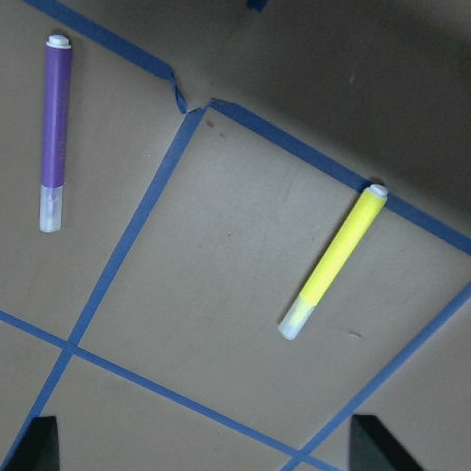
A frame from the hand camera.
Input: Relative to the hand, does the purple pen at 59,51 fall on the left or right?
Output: Left
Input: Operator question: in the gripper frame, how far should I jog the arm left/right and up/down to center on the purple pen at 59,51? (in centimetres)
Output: Left: 7.4 centimetres, up: 15.7 centimetres
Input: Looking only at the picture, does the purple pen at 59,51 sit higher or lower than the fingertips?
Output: Higher
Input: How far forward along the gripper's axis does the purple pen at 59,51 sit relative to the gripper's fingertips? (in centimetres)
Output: 12.3 centimetres
